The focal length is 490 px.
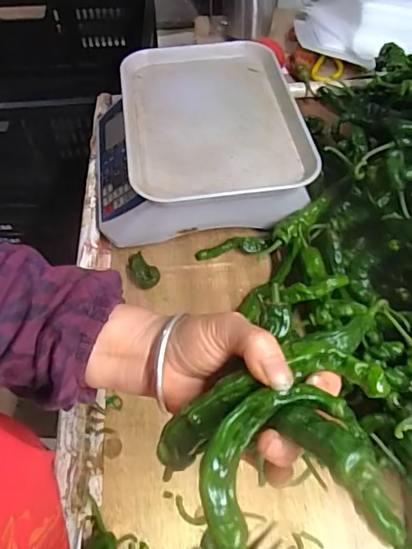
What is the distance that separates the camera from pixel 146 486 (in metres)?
0.491

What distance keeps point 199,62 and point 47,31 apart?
1.972 ft

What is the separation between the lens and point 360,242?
0.552m

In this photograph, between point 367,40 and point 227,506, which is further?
point 367,40

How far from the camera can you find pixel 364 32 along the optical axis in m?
0.753

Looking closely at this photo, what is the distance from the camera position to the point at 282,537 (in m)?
0.470

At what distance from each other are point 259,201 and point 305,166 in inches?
2.59

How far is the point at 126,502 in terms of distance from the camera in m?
0.484

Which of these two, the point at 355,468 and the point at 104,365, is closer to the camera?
the point at 355,468

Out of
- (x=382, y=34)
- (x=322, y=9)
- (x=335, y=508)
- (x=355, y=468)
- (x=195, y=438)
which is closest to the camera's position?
(x=355, y=468)

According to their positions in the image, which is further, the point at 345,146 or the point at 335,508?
the point at 345,146

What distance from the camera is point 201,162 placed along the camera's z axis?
56.7cm

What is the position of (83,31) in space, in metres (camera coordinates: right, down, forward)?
(-0.290, -0.577, 1.081)

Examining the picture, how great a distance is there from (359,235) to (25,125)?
0.591 m

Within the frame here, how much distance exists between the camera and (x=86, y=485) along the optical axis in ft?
1.594

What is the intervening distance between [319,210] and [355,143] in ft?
0.298

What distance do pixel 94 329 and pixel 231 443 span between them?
0.423 ft

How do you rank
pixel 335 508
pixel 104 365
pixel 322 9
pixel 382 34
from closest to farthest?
1. pixel 104 365
2. pixel 335 508
3. pixel 382 34
4. pixel 322 9

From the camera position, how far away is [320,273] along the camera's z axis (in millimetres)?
534

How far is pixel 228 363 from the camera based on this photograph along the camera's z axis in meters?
0.318

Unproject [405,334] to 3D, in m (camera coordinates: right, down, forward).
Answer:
(0.181, 0.050, 0.468)

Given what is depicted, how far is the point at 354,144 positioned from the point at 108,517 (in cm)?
46.4

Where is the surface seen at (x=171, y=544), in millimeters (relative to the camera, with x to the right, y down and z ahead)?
(-30, 225, 466)
